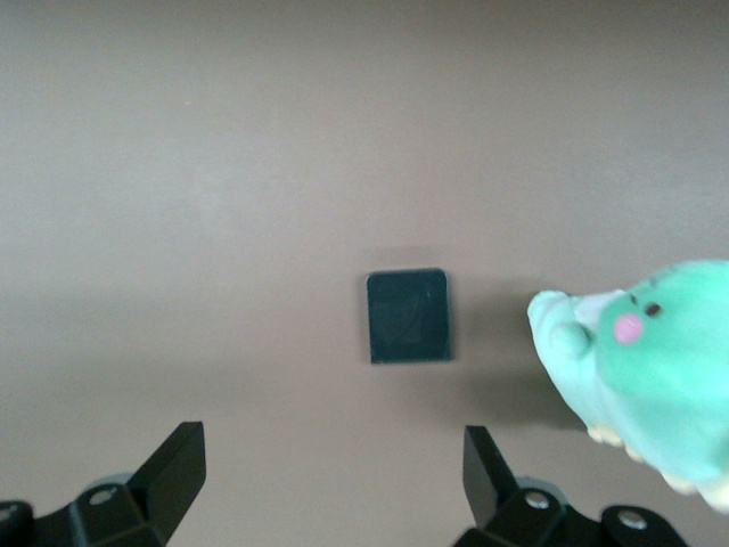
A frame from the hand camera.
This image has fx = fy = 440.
Camera-to-spot at pixel [293, 215] range? A rough figure will do. -> 41 cm
How far away does the spot at pixel [460, 116] sit from the point where this was shot? A rough figure will do. -> 39 cm
Need depth of the spot at pixel [504, 171] from the camera. A rough figure will do. -> 39 cm
What's the depth of the spot at pixel [365, 32] in this frame? A rough figure will do. -> 39 cm
Next, the distance between the spot at pixel [163, 315] and the spot at pixel [199, 514]. A rough figure will do. -> 20 cm
I'd like to know the distance between the spot at pixel [460, 116] and the spot at pixel [293, 215]. A rough figure will do. -> 17 cm
Is distance camera to the spot at pixel [163, 315] smaller than 30 cm? -> no
Range to the spot at pixel [80, 66]? A rough figure will do. -> 41 cm
